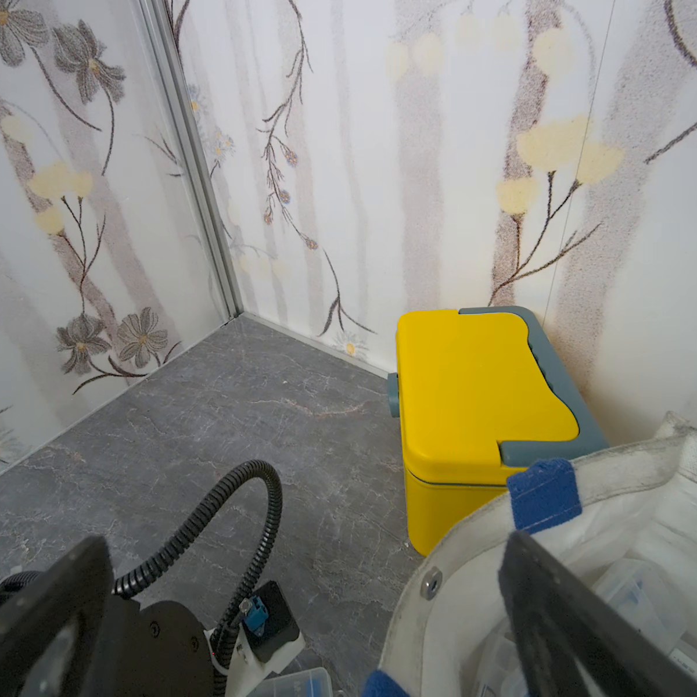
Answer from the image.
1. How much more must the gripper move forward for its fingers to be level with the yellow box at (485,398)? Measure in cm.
Close to 25 cm.
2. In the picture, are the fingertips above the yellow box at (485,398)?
No.
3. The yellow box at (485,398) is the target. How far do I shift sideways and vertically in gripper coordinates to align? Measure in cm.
It's 17 cm right and 12 cm down in the gripper's frame.
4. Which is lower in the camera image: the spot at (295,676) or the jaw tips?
The spot at (295,676) is lower in the camera image.
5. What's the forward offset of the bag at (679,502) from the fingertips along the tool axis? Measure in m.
Something like 0.10 m.
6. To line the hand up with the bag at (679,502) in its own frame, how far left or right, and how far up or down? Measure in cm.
The in-plane displacement from the gripper axis to the bag at (679,502) amounts to 22 cm right and 9 cm down.
